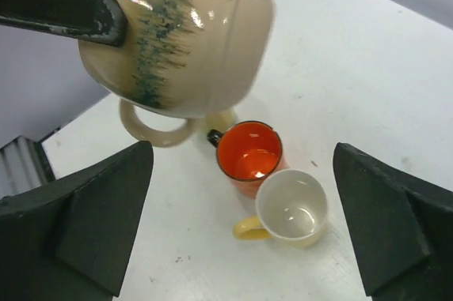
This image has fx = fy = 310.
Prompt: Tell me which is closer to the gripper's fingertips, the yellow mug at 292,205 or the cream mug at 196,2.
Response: cream mug

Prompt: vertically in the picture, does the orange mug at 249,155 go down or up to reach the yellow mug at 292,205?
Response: down

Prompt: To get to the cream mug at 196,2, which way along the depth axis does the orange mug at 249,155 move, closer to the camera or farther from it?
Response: closer

